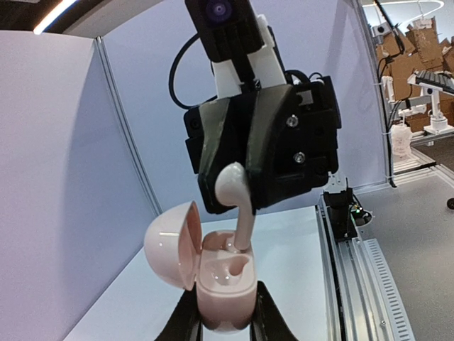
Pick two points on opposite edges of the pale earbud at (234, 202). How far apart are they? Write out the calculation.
Real span ≈ 3.1 cm
Edge pixels: (227, 166), (244, 249)
Span in the image = √((244 − 227)² + (249 − 166)²) = 85 px
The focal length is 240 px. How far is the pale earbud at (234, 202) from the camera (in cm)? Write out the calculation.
Depth = focal length × real span ÷ span in the image = 240 × 3.1 ÷ 85 = 8.8 cm
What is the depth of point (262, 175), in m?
0.08
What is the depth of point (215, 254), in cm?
8.3
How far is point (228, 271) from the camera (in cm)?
7.7
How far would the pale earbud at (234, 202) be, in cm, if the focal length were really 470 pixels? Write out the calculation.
Depth = focal length × real span ÷ span in the image = 470 × 3.1 ÷ 85 = 17.1 cm
